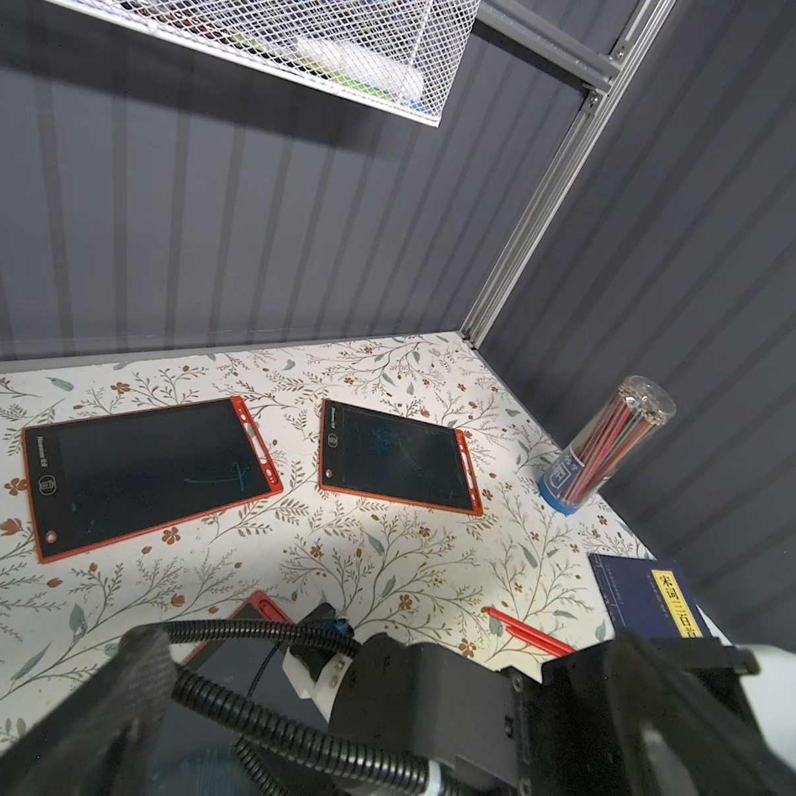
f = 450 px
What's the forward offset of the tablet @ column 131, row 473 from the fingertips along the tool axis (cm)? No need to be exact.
31 cm
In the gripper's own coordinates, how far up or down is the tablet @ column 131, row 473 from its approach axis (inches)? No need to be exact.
7 in down
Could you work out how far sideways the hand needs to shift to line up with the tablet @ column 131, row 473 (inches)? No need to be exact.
10 in to the left
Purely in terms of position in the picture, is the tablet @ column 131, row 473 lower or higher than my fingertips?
higher
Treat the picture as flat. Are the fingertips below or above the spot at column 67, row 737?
above
